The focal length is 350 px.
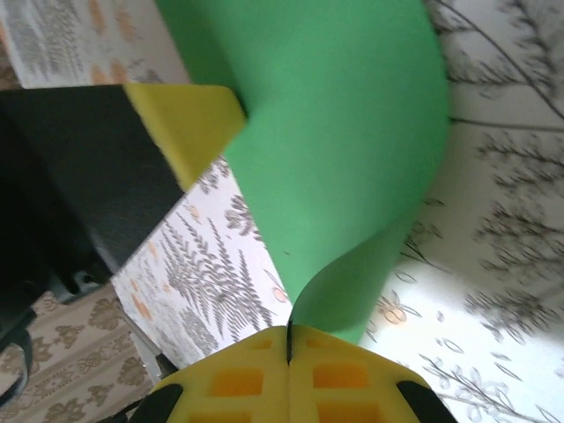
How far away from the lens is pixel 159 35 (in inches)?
6.02

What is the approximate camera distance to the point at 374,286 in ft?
0.357

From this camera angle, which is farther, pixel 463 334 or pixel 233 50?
pixel 233 50

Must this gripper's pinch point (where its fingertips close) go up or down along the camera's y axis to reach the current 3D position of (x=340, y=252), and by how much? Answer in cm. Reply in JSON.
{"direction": "up", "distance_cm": 2.2}

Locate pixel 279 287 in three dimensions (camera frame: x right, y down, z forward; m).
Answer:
(-0.002, 0.036, 0.162)

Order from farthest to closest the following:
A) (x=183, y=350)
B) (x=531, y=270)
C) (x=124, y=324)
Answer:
(x=124, y=324), (x=183, y=350), (x=531, y=270)

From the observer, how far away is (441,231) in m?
0.088

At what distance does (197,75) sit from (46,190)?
0.241 feet

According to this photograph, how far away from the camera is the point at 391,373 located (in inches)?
2.58

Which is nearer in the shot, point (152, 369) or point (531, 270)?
point (531, 270)

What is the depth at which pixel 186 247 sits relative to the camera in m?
0.236

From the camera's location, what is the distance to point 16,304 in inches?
3.88

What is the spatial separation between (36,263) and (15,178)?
2.6 centimetres

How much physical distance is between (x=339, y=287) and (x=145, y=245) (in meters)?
0.256

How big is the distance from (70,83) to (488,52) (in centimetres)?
32.9

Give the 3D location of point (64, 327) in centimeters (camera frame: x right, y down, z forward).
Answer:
(-39.3, 20.8, 60.9)

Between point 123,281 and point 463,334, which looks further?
point 123,281

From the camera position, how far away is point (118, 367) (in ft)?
2.218

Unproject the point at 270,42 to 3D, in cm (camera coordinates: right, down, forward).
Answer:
(-0.4, -5.1, 10.4)

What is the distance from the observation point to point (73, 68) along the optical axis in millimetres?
269

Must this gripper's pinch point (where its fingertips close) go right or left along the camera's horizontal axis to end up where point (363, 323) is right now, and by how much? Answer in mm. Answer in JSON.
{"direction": "right", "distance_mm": 27}

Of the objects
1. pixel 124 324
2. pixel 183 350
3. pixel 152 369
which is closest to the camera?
pixel 183 350

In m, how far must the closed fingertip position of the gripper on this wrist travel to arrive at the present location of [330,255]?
0.038

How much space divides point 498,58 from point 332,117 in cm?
4.2

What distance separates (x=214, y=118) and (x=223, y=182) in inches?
2.00

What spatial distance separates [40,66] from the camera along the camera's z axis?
1.161 ft

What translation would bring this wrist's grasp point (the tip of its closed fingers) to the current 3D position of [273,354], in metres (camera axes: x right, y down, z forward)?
(-0.004, -0.005, -0.020)
